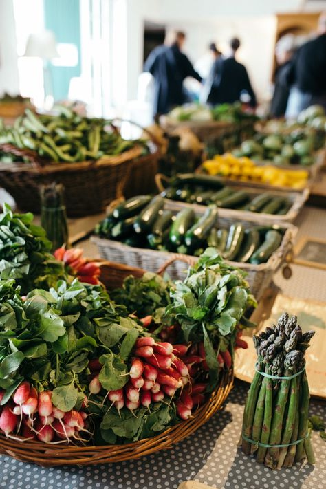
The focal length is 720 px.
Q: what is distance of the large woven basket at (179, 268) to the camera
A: 1458 mm
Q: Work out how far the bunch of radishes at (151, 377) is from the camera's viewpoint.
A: 1040 mm
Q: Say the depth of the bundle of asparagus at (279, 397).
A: 1016 mm
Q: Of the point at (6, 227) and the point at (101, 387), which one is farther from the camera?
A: the point at (6, 227)
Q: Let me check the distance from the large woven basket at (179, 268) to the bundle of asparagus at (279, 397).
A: 491 mm
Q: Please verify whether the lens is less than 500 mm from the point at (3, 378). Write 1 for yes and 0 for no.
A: 0
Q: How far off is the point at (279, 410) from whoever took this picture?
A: 1016 mm
